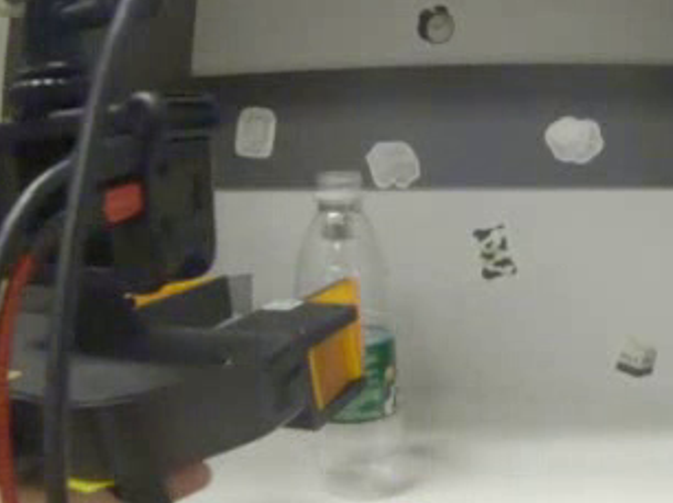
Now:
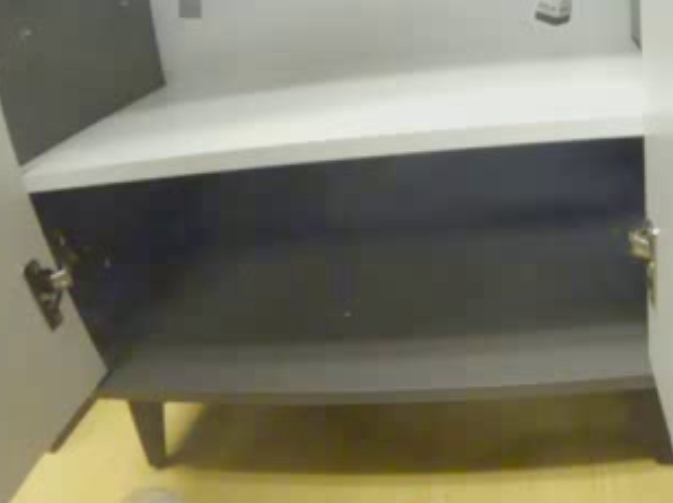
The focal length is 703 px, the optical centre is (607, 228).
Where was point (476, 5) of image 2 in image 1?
[555, 347]
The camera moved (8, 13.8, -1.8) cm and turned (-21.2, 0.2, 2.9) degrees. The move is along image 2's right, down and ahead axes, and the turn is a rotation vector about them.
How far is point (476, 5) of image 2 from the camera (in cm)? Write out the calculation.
Match in image 1: (555, 347)
Lens distortion: too large to triangulate
Depth ≈ 65.7 cm
